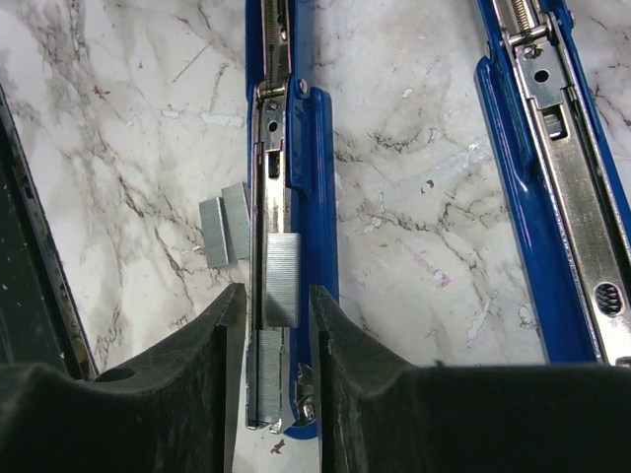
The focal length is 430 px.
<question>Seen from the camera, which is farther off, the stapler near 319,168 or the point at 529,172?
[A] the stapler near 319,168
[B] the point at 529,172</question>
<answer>[A] the stapler near 319,168</answer>
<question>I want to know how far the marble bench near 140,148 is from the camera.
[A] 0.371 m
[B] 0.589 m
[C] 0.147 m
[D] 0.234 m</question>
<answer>[D] 0.234 m</answer>
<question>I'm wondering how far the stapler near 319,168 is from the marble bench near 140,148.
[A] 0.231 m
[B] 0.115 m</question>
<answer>[B] 0.115 m</answer>
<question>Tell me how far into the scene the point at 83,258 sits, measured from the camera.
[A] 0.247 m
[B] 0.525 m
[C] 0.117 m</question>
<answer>[A] 0.247 m</answer>
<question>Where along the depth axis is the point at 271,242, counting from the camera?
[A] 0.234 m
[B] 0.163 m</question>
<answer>[B] 0.163 m</answer>
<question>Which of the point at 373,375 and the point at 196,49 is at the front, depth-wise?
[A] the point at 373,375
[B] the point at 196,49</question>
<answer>[A] the point at 373,375</answer>
